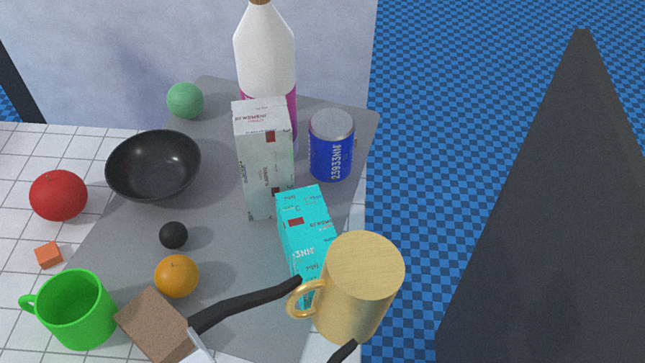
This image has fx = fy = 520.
distance camera to the mug at (352, 287)	50.2 centimeters
distance camera to the ball at (185, 100)	91.4 centimeters
camera depth of the bowl at (153, 166)	88.2 centimeters
far object the point at (458, 335) vs the point at (86, 292)	the point at (458, 335)
farther object (the point at (332, 92) | the point at (224, 301))	the point at (332, 92)
3D dist the ball at (185, 100) to the bowl at (153, 166)	13.1 centimeters
